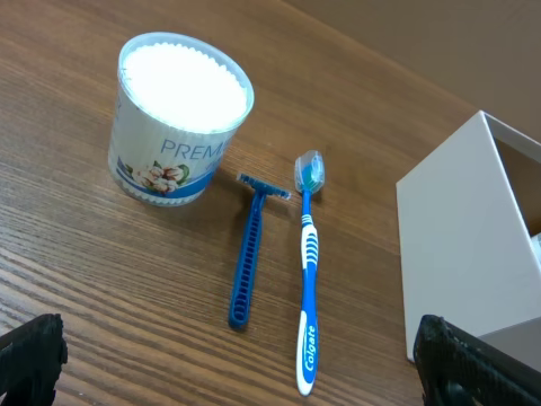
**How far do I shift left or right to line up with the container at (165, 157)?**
Left: 4.4 centimeters

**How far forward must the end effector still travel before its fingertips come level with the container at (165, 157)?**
13.2 centimeters

